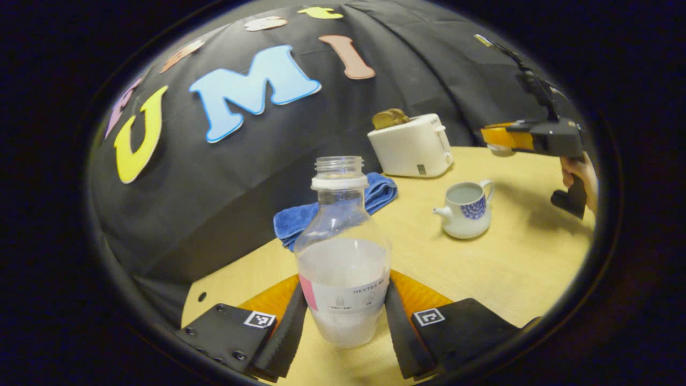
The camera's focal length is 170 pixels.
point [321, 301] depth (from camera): 4 inches
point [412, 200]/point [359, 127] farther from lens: Point [359, 127]
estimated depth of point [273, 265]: 15 inches
